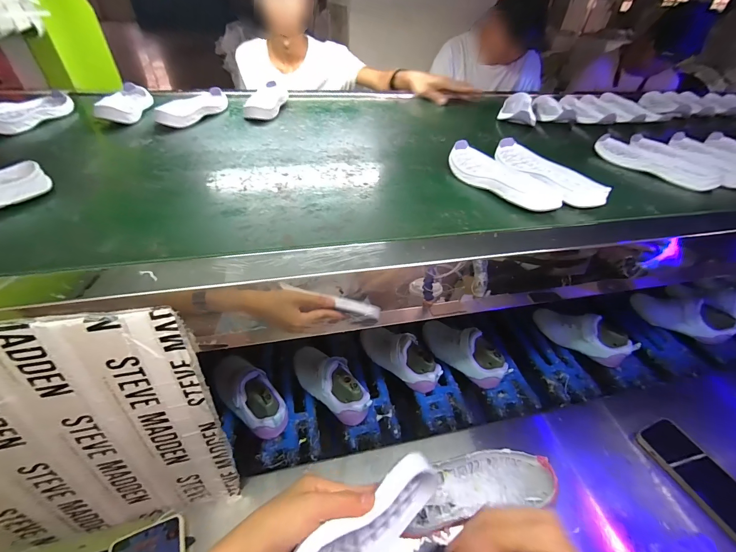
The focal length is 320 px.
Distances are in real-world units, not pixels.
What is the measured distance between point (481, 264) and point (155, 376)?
2.211 ft

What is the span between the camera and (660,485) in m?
0.48

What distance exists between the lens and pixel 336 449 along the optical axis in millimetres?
654

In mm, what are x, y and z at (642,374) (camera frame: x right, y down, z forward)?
(617, 221, 719)

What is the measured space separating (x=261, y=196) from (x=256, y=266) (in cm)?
15.3

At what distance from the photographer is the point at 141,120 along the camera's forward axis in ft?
2.04

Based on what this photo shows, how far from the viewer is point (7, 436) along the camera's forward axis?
305 mm

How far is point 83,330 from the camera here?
26.5 cm

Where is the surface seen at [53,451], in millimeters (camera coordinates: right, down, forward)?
(-321, 180, 328)

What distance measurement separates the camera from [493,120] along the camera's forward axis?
73.6 cm

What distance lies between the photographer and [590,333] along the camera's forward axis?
67.5cm

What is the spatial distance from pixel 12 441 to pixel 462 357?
62.2cm

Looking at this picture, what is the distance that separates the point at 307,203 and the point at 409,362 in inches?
14.36

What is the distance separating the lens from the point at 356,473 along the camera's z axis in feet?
1.53

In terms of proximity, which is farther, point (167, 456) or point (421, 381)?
point (421, 381)

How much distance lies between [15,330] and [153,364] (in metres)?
0.10

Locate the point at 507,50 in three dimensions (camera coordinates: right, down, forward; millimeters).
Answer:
(536, -867, 1229)

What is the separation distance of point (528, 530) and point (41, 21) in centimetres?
116.0

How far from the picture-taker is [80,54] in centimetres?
79.1

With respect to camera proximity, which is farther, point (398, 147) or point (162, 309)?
point (398, 147)

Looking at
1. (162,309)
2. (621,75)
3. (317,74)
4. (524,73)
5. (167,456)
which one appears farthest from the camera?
(621,75)

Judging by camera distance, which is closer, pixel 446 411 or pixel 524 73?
pixel 446 411

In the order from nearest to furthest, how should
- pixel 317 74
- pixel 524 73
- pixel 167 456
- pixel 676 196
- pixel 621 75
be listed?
1. pixel 167 456
2. pixel 676 196
3. pixel 317 74
4. pixel 524 73
5. pixel 621 75
